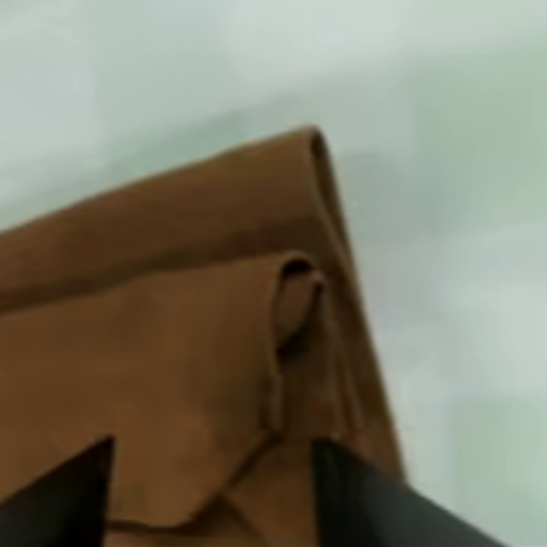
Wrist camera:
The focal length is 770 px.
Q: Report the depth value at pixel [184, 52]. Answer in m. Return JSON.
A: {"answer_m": 0.202}
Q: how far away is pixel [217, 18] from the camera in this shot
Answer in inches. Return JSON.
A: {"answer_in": 7.8}
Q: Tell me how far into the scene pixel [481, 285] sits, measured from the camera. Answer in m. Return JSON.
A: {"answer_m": 0.186}
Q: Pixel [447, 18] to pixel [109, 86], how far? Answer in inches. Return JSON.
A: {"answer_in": 3.4}
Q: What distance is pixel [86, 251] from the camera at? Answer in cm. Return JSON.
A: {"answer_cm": 21.1}
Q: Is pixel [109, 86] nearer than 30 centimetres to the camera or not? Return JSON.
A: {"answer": true}
